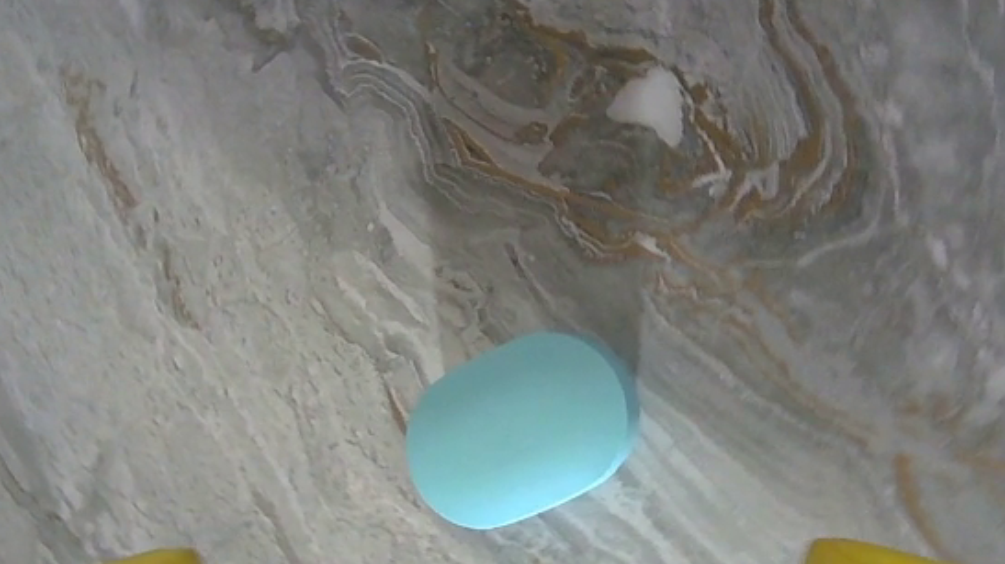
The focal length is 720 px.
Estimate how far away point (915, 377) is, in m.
0.163
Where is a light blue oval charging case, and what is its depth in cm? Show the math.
Pixel: (528, 425)
Edge pixels: (413, 482), (629, 375)
Apparent size = √((629 - 413)² + (482 - 375)²) = 241 px
Physical size ≈ 6.1 cm
Distance = focal length · physical size / apparent size = 720 · 6.1 / 241 = 18.2 cm
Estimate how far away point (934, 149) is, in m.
0.165
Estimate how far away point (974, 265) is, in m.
0.161
